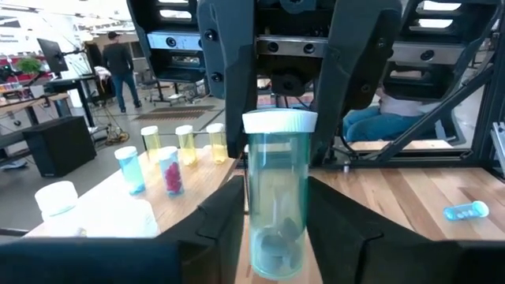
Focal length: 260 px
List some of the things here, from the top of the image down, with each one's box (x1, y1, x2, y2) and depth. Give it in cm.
black computer monitor: [37, 39, 69, 73]; 337.4 cm
green potted plant: [17, 58, 42, 75]; 312.0 cm
black box: [23, 117, 96, 177]; 271.6 cm
blue pill bottle: [114, 146, 145, 195]; 33.4 cm
white plastic bottle: [35, 181, 82, 237]; 24.8 cm
blue pill bottle: [443, 200, 489, 221]; 43.8 cm

